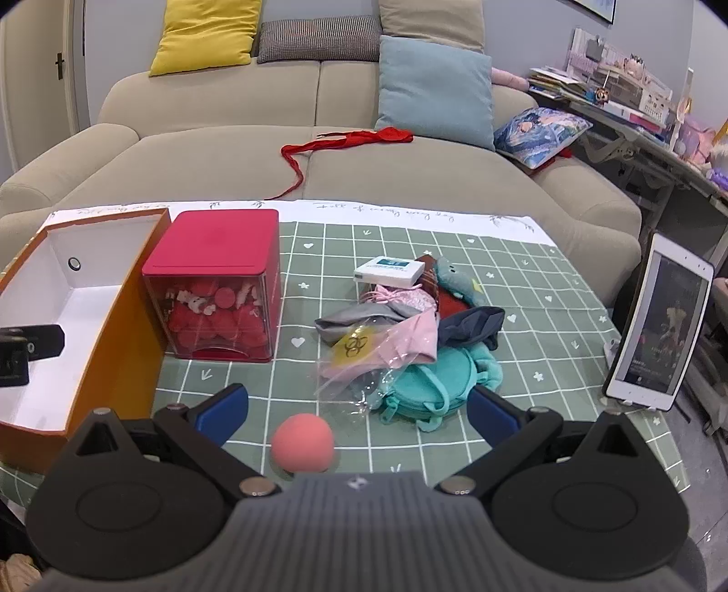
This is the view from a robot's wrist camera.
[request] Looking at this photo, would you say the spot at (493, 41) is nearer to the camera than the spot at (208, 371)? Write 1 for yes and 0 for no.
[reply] 0
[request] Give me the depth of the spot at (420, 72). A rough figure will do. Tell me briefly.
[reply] Estimated at 39 inches.
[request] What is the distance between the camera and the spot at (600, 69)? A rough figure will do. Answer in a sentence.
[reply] That's 41 inches.
